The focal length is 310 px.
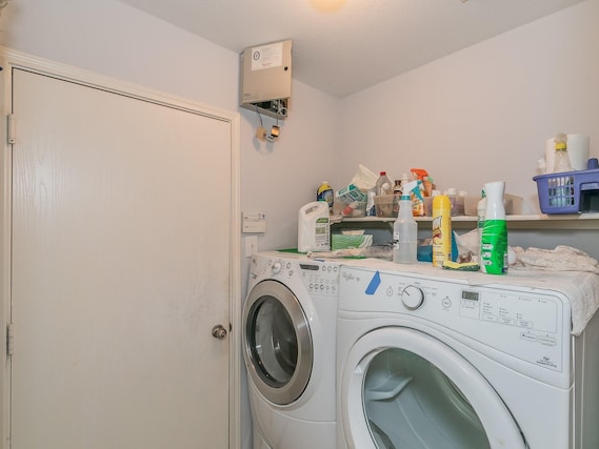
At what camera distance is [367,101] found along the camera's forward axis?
6.94 feet

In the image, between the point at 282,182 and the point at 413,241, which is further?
the point at 282,182

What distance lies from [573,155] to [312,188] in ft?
4.42

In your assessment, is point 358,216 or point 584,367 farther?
point 358,216

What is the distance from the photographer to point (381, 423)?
115cm

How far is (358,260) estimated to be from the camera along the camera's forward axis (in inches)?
54.3

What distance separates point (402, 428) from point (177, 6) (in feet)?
6.43

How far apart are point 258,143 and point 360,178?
63cm

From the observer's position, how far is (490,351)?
800 mm

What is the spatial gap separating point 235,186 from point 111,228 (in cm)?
63

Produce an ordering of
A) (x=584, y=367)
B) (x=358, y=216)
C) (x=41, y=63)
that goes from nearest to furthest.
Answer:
(x=584, y=367), (x=41, y=63), (x=358, y=216)

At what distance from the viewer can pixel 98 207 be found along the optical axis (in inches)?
49.7

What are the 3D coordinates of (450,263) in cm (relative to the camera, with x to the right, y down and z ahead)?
(53, 14, 107)

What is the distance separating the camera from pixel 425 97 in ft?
5.90

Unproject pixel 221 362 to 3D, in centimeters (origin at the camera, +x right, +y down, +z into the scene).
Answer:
(-41, 73, 162)

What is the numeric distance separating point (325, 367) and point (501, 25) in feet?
5.72

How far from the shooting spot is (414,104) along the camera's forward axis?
186 centimetres

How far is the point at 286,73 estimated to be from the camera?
1553mm

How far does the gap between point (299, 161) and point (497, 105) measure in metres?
1.12

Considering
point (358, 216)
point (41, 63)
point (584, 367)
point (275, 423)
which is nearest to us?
point (584, 367)

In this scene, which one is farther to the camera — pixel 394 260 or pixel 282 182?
pixel 282 182

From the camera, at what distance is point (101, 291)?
1266mm

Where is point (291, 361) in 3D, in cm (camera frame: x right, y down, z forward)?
(-4, 69, 154)
